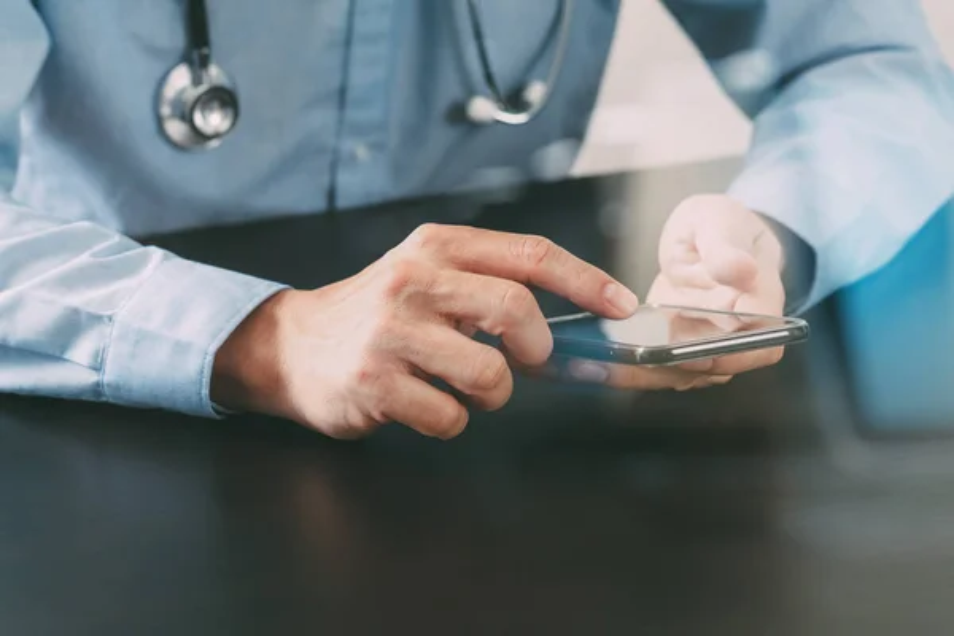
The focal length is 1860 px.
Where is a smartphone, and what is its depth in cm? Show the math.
Position in the image: (670, 334)
Edge pixels: (555, 337), (806, 331)
Size in pixels = sqrt((806 - 555)^2 + (337 - 331)^2) = 251 px
True size ≈ 11.3 cm
Distance from the camera = focal length * true size / size in pixels = 1860 * 11.3 / 251 = 83.7 cm
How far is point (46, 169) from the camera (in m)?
1.185
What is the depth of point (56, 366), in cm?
91.9
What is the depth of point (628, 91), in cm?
118.7
